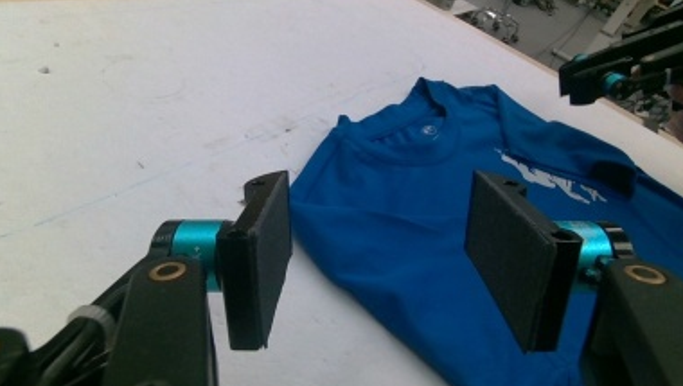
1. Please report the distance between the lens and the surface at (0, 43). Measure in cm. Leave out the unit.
24.6
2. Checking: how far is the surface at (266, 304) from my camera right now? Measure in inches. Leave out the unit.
3.3
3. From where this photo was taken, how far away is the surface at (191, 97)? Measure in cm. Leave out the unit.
26.2
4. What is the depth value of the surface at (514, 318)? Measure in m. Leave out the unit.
0.085
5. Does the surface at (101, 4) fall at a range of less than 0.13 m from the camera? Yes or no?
No
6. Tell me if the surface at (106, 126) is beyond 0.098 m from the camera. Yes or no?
Yes
